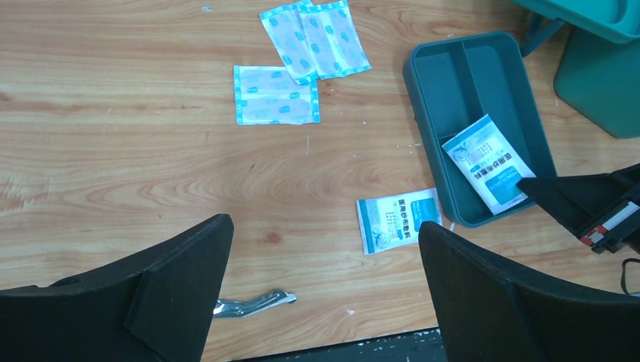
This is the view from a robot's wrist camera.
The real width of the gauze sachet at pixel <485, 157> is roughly 58 mm.
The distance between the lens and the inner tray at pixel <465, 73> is 393 mm.
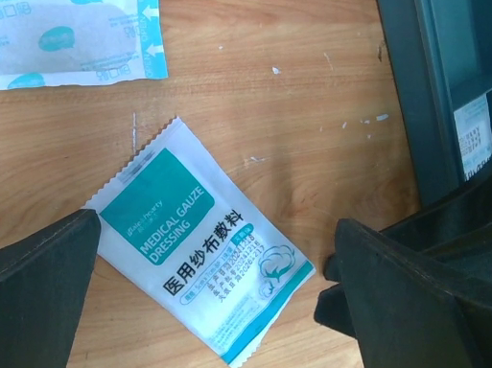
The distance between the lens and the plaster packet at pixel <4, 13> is 132 mm.
